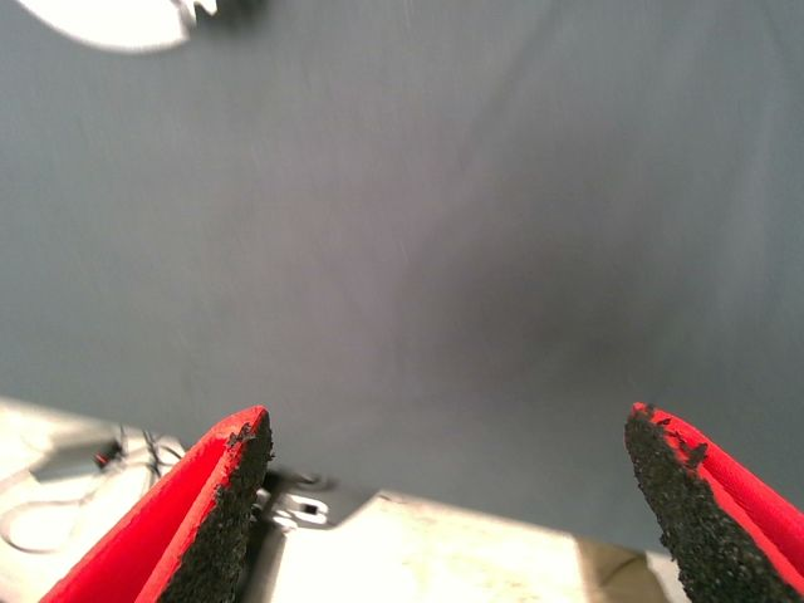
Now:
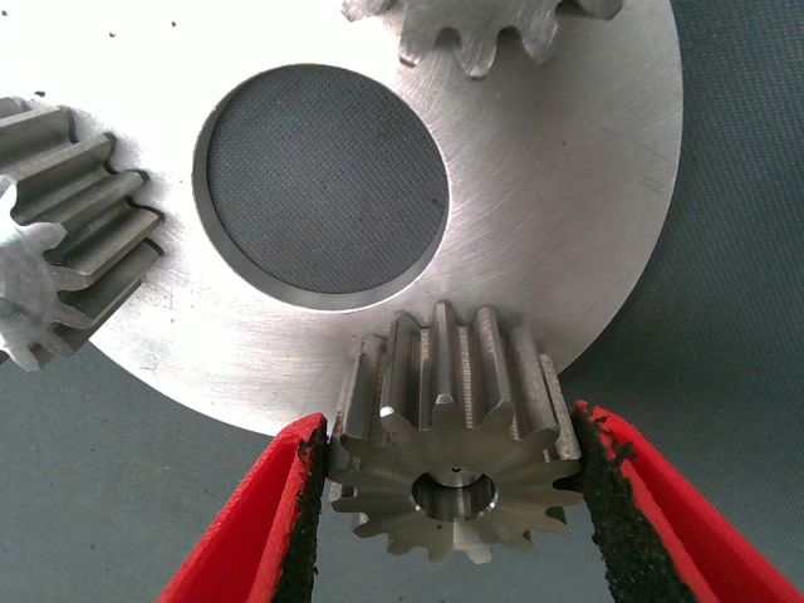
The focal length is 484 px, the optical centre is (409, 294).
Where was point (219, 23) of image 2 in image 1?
out of view
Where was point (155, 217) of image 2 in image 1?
out of view
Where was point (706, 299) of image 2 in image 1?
out of view
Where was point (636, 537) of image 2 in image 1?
on the gripper
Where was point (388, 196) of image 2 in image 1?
out of view
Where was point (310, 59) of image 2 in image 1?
out of view
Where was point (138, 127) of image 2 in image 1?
out of view
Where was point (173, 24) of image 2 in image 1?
out of view
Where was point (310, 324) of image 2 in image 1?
out of view
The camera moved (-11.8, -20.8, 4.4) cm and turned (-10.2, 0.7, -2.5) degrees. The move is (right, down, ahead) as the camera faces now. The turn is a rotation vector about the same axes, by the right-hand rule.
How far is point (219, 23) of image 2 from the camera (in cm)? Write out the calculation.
In image 1: out of view, so can't triangulate
Depth ≈ 8.1 cm
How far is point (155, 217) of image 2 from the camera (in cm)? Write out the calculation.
In image 1: out of view, so can't triangulate
Depth ≈ 9.2 cm
